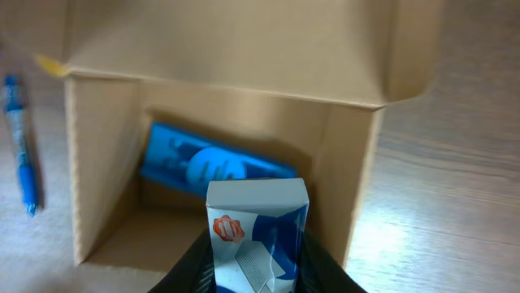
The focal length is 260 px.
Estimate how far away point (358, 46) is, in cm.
15.8
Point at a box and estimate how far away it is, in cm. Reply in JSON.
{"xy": [257, 207], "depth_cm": 7.1}
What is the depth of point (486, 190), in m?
0.280
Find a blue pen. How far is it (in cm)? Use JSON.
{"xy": [13, 102], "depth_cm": 25.2}
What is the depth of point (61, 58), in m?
0.153
